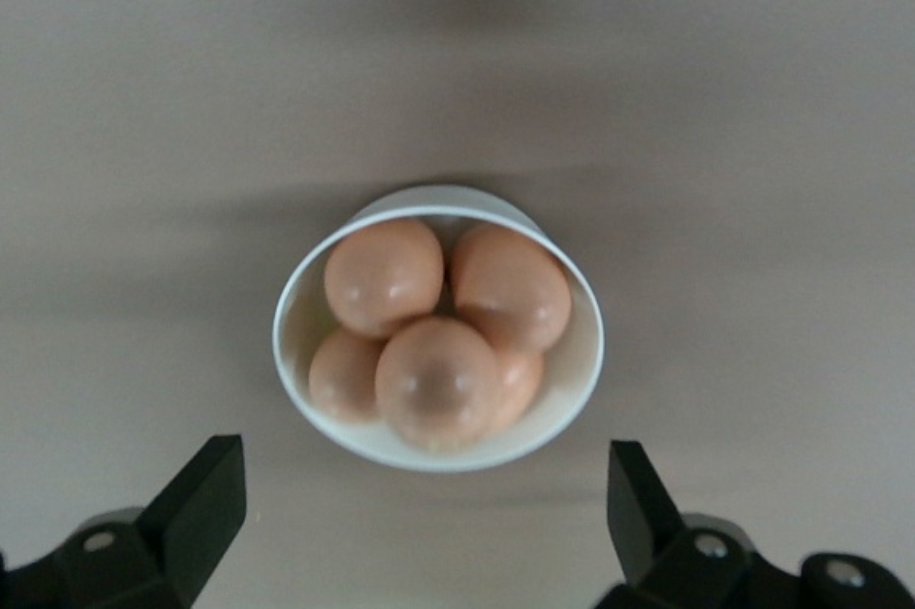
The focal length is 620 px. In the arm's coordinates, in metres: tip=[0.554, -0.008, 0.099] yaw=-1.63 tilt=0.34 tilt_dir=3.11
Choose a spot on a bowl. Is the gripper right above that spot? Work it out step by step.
Bowl: pixel (448, 208)
Where the gripper would land: (436, 352)
Gap right in the image ≈ 0.005 m
Gap up in the image ≈ 0.038 m
Image right, in the arm's axes = (cos(yaw), sin(yaw)) = (cos(-1.63), sin(-1.63)) = (-0.059, -0.998)
Image up, in the arm's axes = (-sin(yaw), cos(yaw)) = (0.998, -0.059)
Move = gap right × image right + gap up × image up = 0.005 × (-0.059, -0.998) + 0.038 × (0.998, -0.059) = (0.038, -0.007) m
Target = tip + move = (0.554, -0.008) + (0.038, -0.007) = (0.592, -0.015) m
Length of the move = √(0.038² + (-0.007)²) = 0.039 m
Lined up (within 0.02 m)? 0.039 ≥ 0.02, so no
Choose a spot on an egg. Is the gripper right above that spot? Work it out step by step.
Egg: pixel (384, 269)
Where the gripper would land: (436, 352)
Gap right in the image ≈ -0.017 m
Gap up in the image ≈ 0.022 m
Image right, in the arm's axes = (cos(yaw), sin(yaw)) = (cos(-1.63), sin(-1.63)) = (-0.059, -0.998)
Image up, in the arm's axes = (-sin(yaw), cos(yaw)) = (0.998, -0.059)
Move = gap right × image right + gap up × image up = -0.017 × (-0.059, -0.998) + 0.022 × (0.998, -0.059) = (0.023, 0.016) m
Target = tip + move = (0.554, -0.008) + (0.023, 0.016) = (0.577, 0.008) m
Length of the move = √(0.023² + 0.016²) = 0.028 m
Lined up (within 0.02 m)? 0.028 ≥ 0.02, so no
